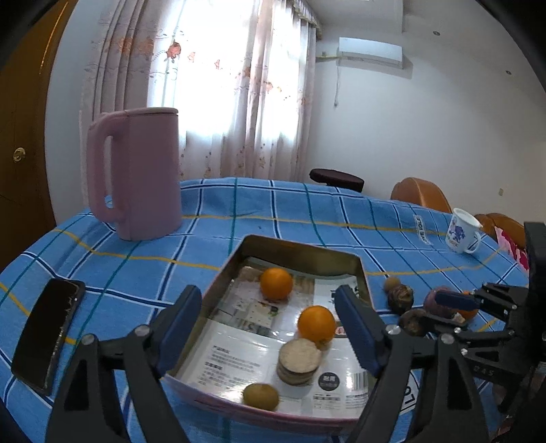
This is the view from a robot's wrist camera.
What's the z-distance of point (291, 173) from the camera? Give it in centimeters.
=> 226.8 cm
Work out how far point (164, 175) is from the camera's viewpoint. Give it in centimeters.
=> 29.9 cm
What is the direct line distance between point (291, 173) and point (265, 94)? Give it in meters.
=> 1.001 m
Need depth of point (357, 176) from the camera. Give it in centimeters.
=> 235.5 cm
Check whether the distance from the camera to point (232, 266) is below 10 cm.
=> no
